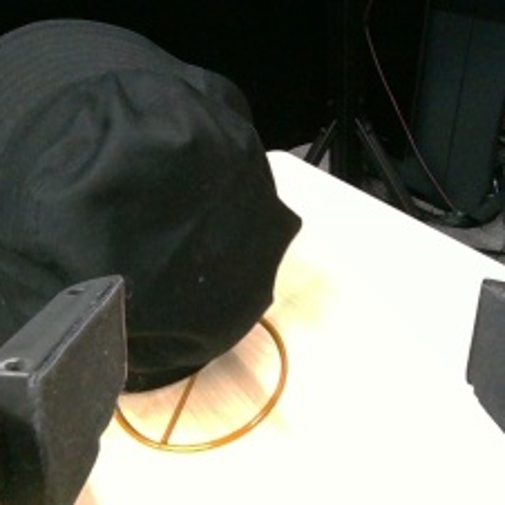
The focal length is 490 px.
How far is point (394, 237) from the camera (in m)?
0.525
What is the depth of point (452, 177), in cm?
145.0
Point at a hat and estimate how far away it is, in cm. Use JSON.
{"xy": [90, 173], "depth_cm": 22.5}
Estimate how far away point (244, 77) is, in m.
1.334
